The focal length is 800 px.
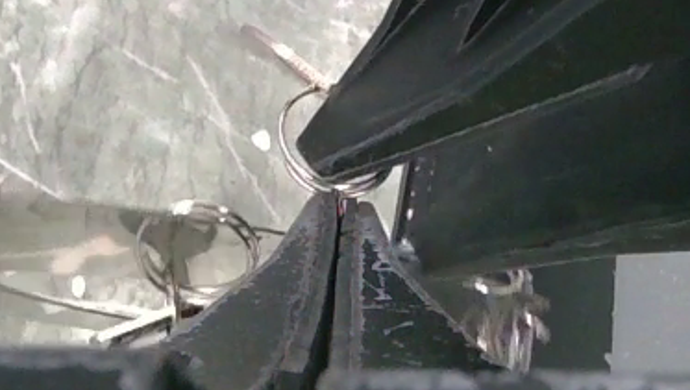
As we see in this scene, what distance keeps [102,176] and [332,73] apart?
124 millimetres

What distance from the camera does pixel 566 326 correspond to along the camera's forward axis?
39.8 centimetres

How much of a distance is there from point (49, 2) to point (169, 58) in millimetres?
63

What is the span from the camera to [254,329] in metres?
0.087

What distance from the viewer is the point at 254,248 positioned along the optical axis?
368 mm

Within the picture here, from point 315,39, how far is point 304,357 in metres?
0.348

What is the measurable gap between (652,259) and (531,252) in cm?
30.4

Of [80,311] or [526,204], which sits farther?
[80,311]

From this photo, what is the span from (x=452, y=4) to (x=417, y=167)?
27.3 cm

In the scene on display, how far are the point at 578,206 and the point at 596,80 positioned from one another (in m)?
0.040

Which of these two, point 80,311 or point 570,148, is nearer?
point 570,148

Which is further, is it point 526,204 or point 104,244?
point 104,244

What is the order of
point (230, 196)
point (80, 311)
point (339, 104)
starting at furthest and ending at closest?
1. point (230, 196)
2. point (80, 311)
3. point (339, 104)

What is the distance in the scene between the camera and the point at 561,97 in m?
0.112

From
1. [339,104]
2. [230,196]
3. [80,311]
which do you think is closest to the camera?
[339,104]

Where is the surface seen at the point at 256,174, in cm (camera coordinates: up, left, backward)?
(1.0, 4.2, -38.6)

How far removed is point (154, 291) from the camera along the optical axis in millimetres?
366

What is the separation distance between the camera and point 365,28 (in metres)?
0.423

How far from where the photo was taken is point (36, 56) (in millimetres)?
377

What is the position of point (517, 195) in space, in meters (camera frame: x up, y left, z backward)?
(0.000, -0.033, -0.154)

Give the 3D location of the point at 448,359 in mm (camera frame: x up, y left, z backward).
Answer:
(-16, -10, -79)

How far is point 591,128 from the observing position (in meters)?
0.148

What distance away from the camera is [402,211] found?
0.400 meters
